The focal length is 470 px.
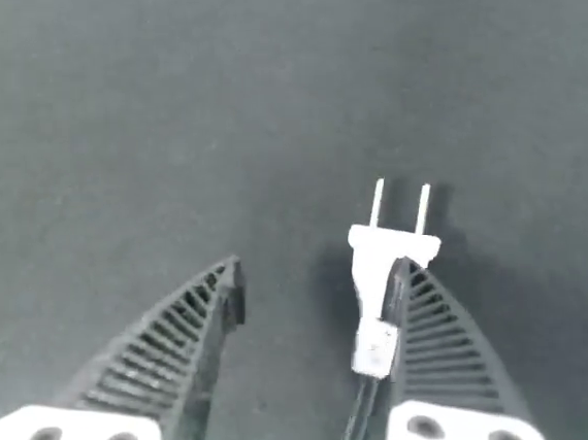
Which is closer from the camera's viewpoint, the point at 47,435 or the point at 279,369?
the point at 47,435

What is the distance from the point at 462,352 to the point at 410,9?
111mm

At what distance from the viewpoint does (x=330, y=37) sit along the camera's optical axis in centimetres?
15.7

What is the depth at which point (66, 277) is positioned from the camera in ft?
0.518

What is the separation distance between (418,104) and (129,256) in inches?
4.19

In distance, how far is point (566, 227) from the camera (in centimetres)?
13.7

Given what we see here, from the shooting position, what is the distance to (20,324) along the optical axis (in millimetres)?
158

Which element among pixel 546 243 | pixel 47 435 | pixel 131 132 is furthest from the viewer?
pixel 131 132

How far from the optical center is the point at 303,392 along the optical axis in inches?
5.46

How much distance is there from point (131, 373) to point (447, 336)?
0.064 metres

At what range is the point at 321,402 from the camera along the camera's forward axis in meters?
0.137

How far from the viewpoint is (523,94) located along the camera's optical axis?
145mm

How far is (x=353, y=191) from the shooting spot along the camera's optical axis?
0.149 meters

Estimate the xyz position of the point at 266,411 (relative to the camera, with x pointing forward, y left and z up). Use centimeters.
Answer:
(13.9, 0.8, -5.6)

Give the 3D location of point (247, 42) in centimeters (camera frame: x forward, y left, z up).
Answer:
(16.2, 1.6, 6.2)

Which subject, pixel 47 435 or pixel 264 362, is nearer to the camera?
pixel 47 435

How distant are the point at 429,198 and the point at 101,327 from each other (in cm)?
11.3

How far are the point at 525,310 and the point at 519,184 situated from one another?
0.036 metres

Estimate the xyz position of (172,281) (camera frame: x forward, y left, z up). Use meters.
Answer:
(0.151, 0.039, -0.020)

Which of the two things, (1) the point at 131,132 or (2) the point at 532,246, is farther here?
(1) the point at 131,132

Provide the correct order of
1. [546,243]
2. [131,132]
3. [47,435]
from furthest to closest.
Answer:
[131,132]
[546,243]
[47,435]

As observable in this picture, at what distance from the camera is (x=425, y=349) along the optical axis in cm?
9.7

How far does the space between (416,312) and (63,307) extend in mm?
116
